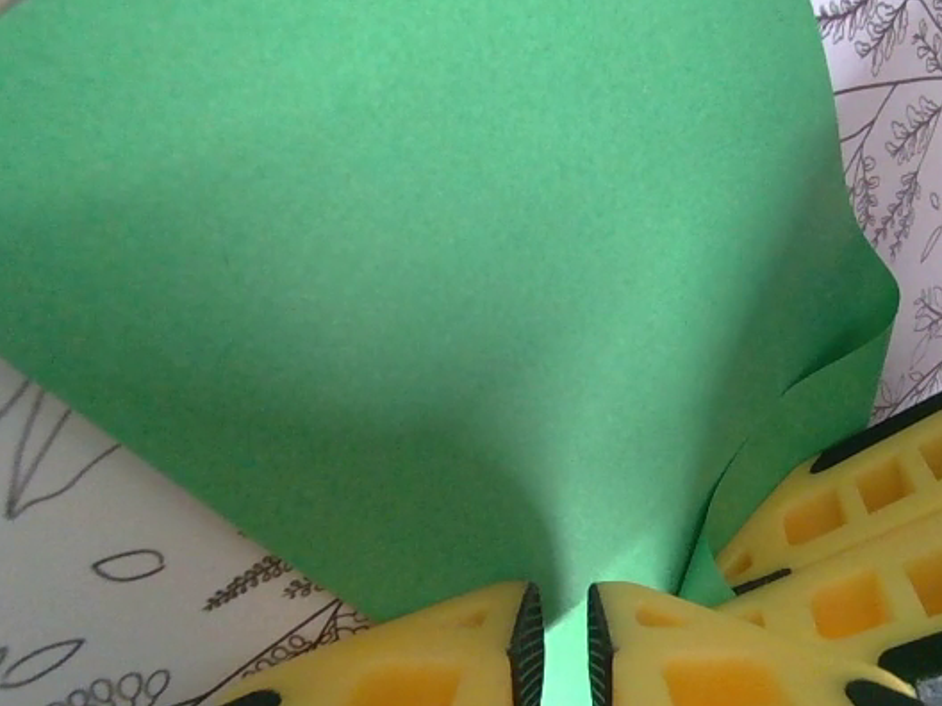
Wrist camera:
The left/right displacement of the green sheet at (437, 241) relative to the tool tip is 1.3 centimetres left.
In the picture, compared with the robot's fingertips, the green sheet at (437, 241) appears higher.
